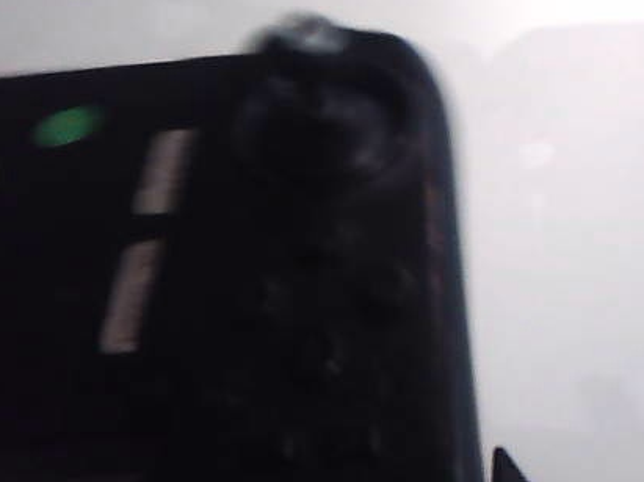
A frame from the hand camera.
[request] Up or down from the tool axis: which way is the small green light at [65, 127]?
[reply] Shift up.
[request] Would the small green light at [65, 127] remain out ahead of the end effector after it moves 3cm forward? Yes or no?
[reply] Yes.
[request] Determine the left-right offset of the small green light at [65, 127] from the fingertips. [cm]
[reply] About 5.2cm left, I think.
